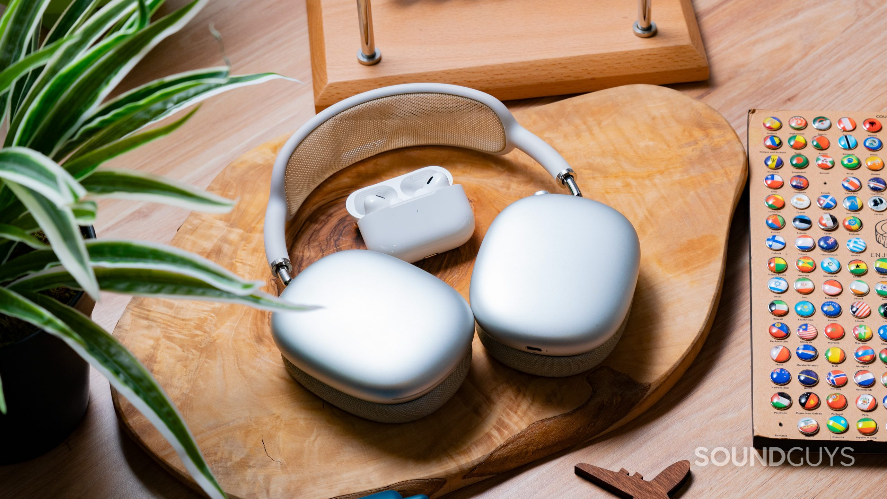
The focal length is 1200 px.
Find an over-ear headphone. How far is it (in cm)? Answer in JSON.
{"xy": [413, 307], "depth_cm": 60.7}
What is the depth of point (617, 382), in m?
0.641
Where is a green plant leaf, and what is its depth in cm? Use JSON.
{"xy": [154, 288], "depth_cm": 50.8}
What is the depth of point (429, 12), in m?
0.826
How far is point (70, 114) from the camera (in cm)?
53.3
